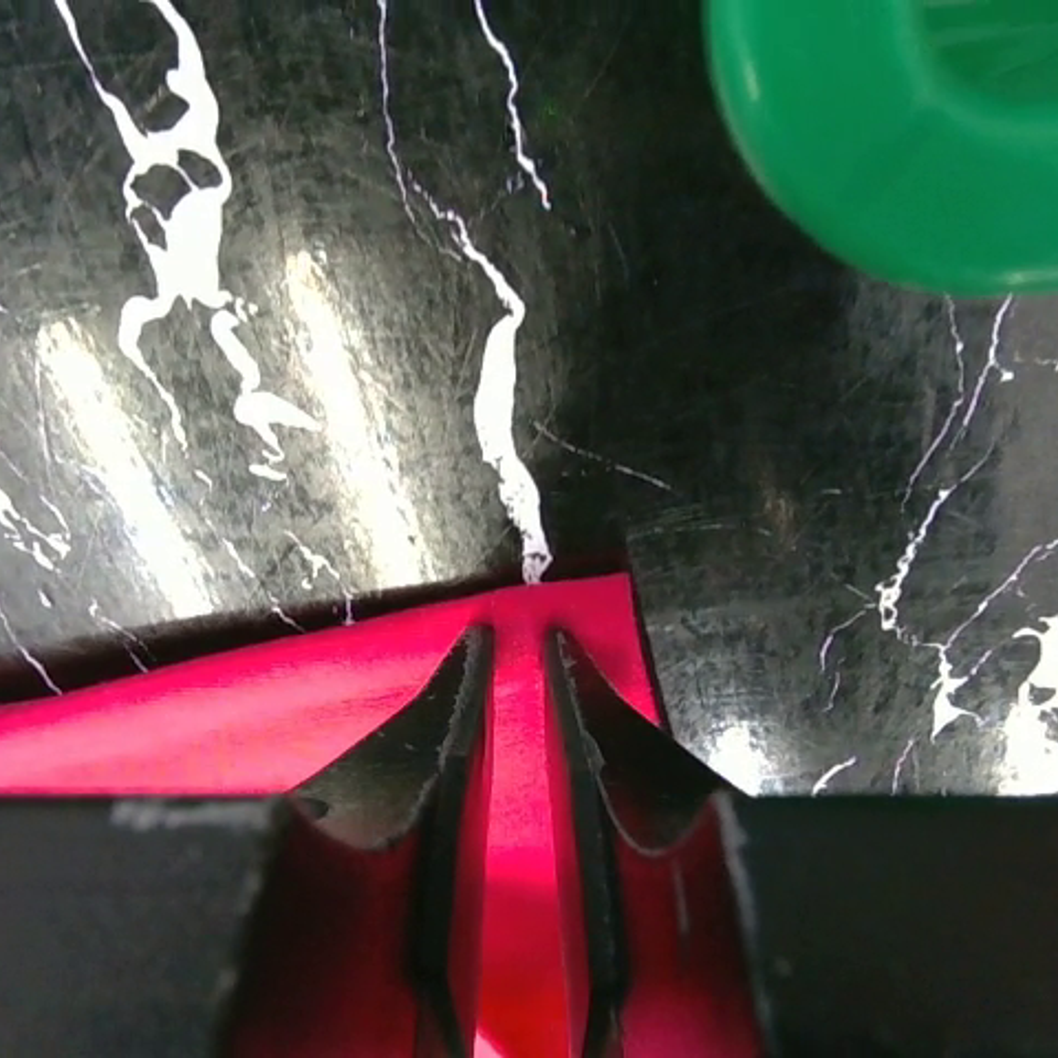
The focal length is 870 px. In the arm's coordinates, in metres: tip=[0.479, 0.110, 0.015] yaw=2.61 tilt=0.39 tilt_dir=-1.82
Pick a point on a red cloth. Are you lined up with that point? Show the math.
Red cloth: at (241, 721)
Going straight down, the gripper lands at: (517, 645)
Offset right in the picture ≈ -0.053 m
Offset up in the picture ≈ -0.020 m
Picture right, in the arm's axes = (cos(yaw), sin(yaw)) = (cos(2.61), sin(2.61)) = (-0.862, 0.507)
Picture up, in the arm's axes = (-sin(yaw), cos(yaw)) = (-0.507, -0.862)
Move = offset right × picture right + offset up × picture up = -0.053 × (-0.862, 0.507) + (-0.020) × (-0.507, -0.862) = (0.056, -0.010) m
Target = tip + move = (0.479, 0.110) + (0.056, -0.010) = (0.535, 0.100) m
Distance to move = √(0.056² + (-0.010)²) = 0.057 m
Lined up (within 0.02 m)? 0.057 ≥ 0.02, so no
